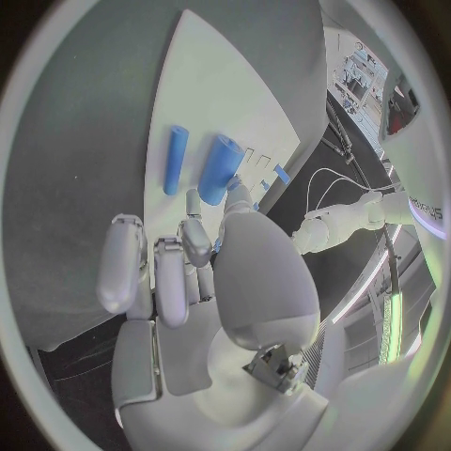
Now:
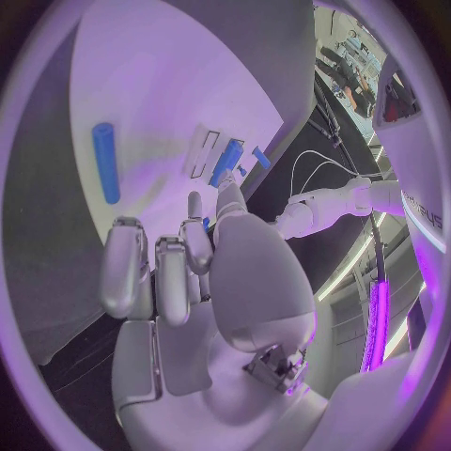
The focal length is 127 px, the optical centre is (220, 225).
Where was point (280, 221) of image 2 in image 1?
[297, 236]
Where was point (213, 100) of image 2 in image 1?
[251, 121]
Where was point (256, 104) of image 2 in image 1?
[280, 126]
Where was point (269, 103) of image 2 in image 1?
[289, 125]
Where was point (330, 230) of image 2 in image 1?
[345, 247]
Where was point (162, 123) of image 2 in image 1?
[215, 135]
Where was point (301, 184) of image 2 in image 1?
[316, 201]
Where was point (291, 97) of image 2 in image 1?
[307, 118]
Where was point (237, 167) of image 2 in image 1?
[260, 182]
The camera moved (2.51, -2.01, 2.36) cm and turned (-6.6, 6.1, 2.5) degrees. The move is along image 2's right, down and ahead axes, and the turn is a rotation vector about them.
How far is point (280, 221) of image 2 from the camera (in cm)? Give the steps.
Same point in image 1: (297, 236)
Lens distortion: too large to triangulate
Estimated depth ≈ 34.0 cm
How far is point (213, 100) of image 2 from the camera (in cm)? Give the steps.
Same point in image 1: (251, 121)
Lens distortion: too large to triangulate
Estimated depth ≈ 9.9 cm
